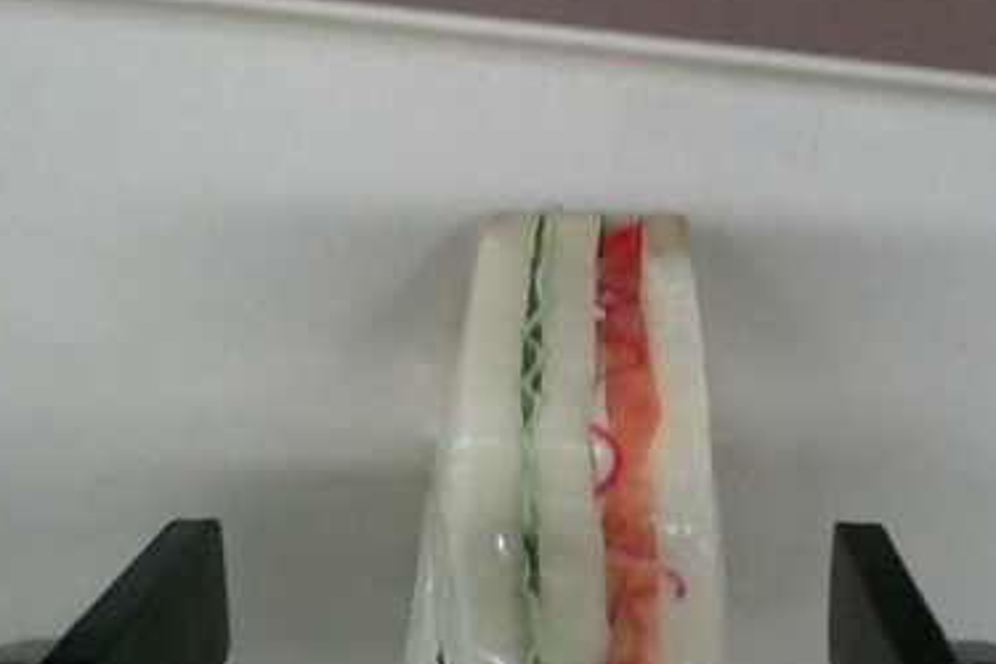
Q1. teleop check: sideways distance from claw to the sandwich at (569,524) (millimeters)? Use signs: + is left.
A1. -5

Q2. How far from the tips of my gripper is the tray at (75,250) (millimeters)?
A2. 133

